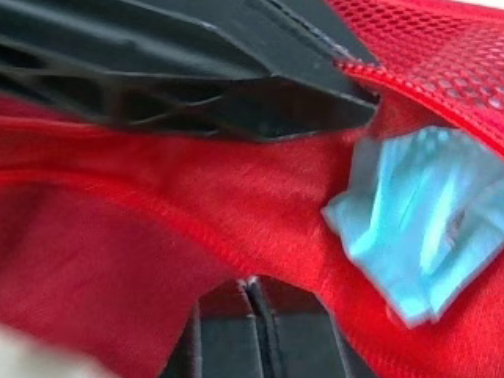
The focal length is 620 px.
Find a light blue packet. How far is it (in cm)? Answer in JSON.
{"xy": [432, 210], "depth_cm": 12.2}
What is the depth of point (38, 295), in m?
0.136
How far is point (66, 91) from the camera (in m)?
0.115
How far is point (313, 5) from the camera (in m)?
0.113
